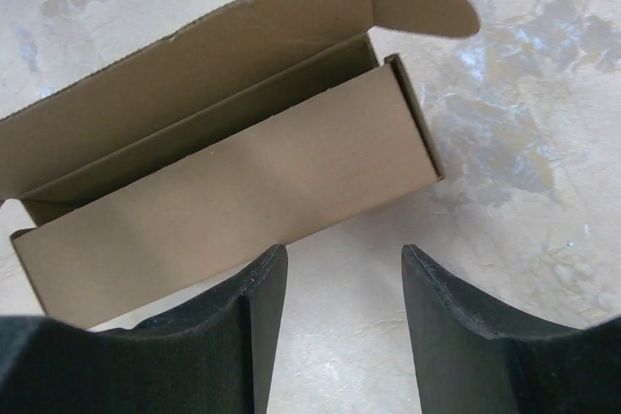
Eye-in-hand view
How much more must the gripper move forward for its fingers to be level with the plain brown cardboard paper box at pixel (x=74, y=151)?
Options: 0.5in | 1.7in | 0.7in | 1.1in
1.1in
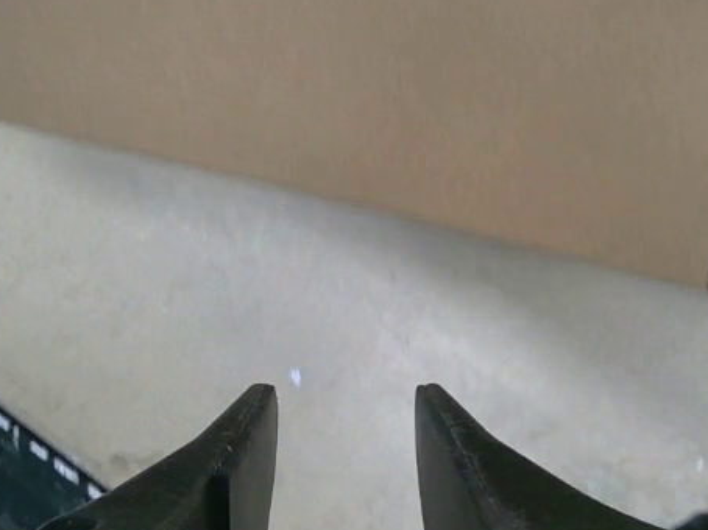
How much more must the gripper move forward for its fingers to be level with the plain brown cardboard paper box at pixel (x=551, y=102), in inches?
0.7in
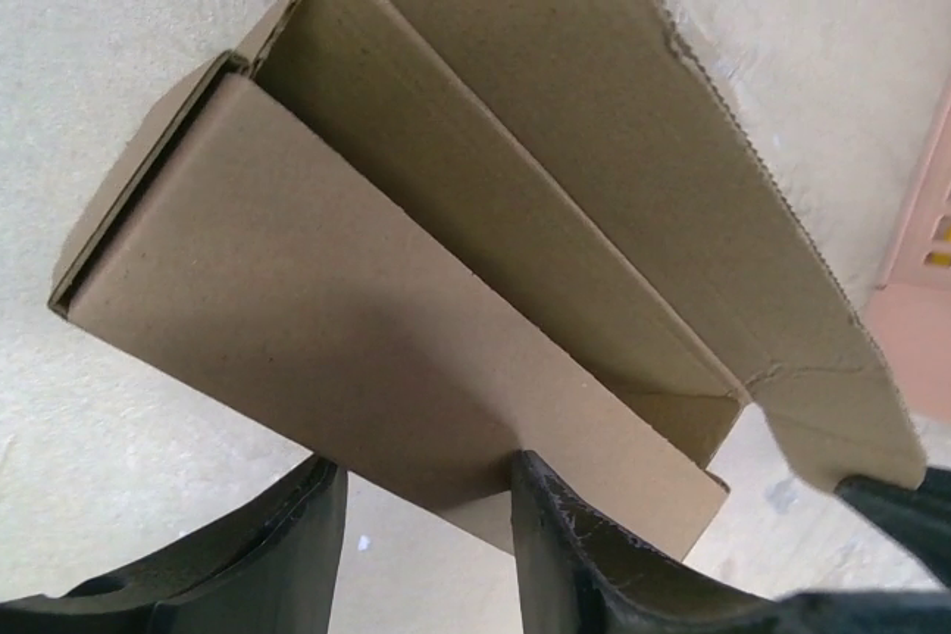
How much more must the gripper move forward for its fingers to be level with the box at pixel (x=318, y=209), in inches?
0.4in
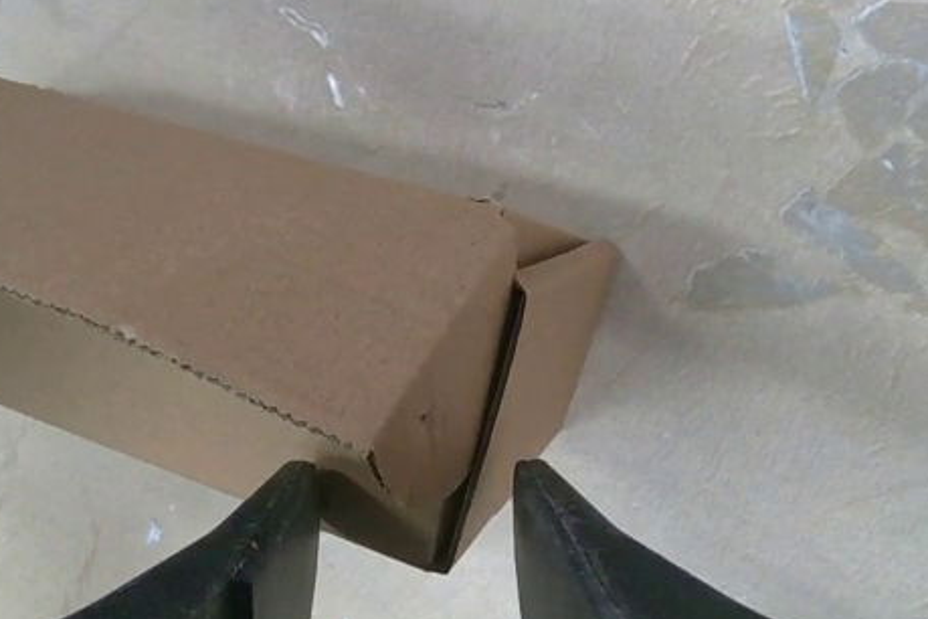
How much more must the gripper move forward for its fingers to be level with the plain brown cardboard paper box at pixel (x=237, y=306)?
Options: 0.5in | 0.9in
0.5in
